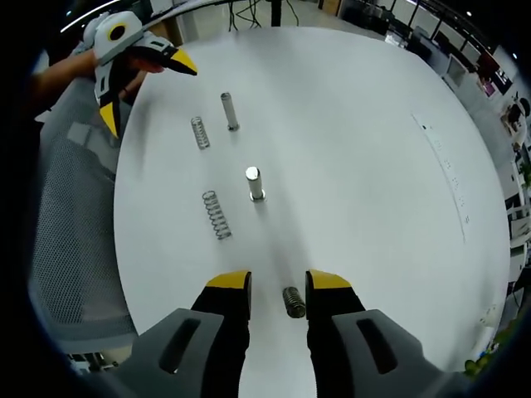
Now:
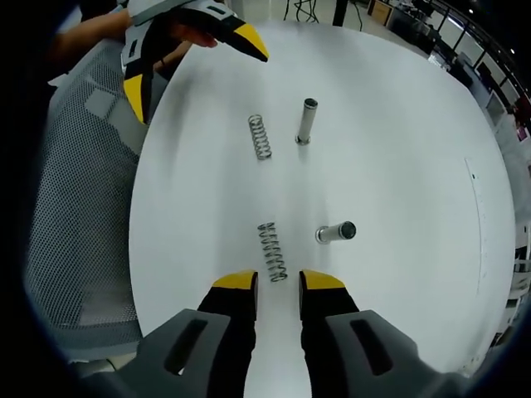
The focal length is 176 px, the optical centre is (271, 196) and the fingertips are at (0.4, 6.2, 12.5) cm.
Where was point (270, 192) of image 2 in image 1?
[211, 173]
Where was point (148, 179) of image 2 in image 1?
[126, 191]
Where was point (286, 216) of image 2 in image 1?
[226, 190]
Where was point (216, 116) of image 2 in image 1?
[170, 126]
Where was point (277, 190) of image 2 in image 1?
[216, 170]
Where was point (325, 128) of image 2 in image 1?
[259, 116]
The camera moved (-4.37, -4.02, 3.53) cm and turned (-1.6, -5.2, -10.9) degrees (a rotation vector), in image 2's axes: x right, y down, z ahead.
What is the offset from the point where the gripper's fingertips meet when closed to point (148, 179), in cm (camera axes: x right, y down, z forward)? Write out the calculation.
In image 1: (126, 191)
Lens distortion: too large to triangulate
Depth ≈ 17.3 cm
Right of the camera ≈ -14.7 cm
Down from the camera ≈ -2.0 cm
From the fingertips = (right, down, depth) − fingertips = (-14.7, -2.0, 17.3) − (0.4, 6.2, 12.5) = (-15.1, -8.2, 4.8) cm
Between the fingers? no
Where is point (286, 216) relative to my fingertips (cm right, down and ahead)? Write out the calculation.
In image 1: (226, 190)
Lens distortion: small
With the camera's turn undone = (226, 190) rotated by (1.6, 5.2, 10.9) degrees = (245, 178)
Shift in x = 245 − 286 = -41 px
Pixels from centre = 245 − 271 = -26 px
Depth = (focal length × move right − pixels from centre × move ahead) / shift = (176 × (-4.37) − (-26) × 3.53) / (-41) = (-769.12 − (-91.78)) / (-41) = -677.34 / (-41) = 16.5 cm
Right of the camera = (x − centre x) × depth / focal length = (286 − 271) × 16.5 / 176 = 1.4 cm
Down from the camera = (y − centre y) × depth / focal length = (216 − 196) × 16.5 / 176 = 1.9 cm
From the fingertips = (right, down, depth) − fingertips = (1.4, 1.9, 16.5) − (0.4, 6.2, 12.5) = (1.0, -4.3, 4.0) cm
Between the fingers? no
